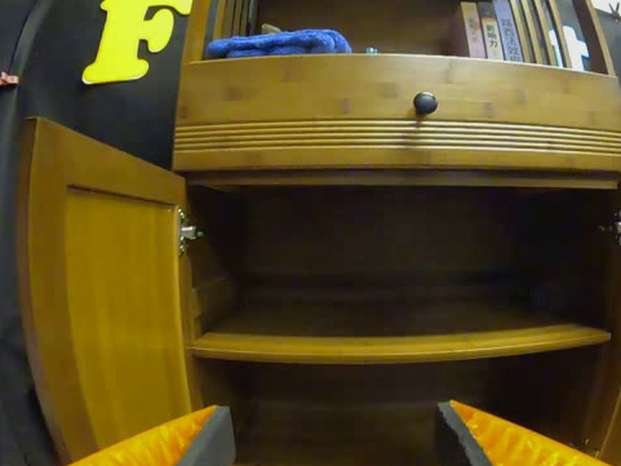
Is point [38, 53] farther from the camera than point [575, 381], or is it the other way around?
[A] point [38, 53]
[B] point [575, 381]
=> [A]
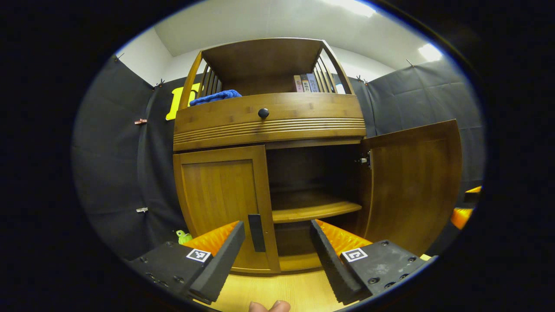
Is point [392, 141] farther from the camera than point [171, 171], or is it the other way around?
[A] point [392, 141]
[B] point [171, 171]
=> [B]
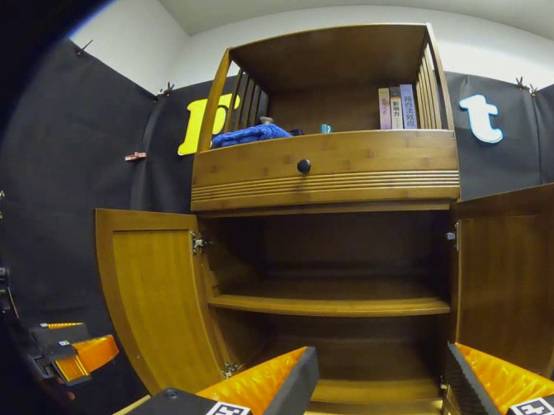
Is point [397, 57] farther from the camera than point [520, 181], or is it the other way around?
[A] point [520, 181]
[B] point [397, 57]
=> [A]
